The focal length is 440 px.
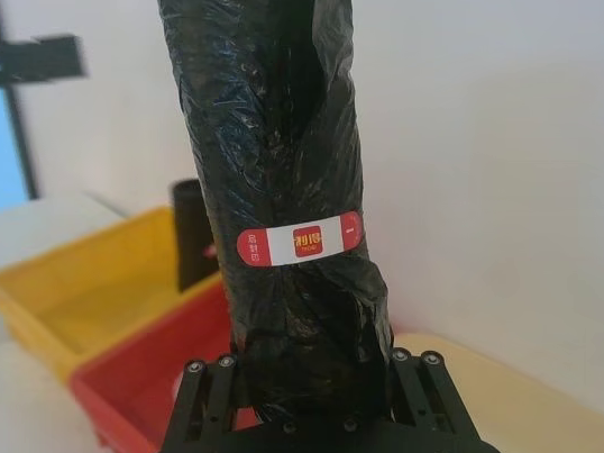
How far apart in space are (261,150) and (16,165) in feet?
3.279

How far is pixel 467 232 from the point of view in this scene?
1.268 feet

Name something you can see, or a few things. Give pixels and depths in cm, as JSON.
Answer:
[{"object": "red-and-white label", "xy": [301, 239], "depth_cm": 11.5}]

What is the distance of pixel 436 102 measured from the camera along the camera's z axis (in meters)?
0.361

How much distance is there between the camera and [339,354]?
0.410ft

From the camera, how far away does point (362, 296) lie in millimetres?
124

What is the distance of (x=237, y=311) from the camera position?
129mm

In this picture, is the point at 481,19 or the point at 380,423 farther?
the point at 481,19

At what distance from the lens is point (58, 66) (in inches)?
7.80

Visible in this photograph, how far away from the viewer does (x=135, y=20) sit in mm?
542

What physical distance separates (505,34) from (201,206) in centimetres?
29.7

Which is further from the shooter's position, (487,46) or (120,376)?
(120,376)

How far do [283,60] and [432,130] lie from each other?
0.294 meters

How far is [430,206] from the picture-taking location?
39.8 centimetres

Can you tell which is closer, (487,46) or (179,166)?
(487,46)

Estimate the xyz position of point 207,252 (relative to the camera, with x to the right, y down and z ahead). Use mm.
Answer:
(-102, 28, 470)

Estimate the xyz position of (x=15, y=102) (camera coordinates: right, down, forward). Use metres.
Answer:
(-0.551, -0.237, 0.836)

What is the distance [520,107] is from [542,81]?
2.2 centimetres
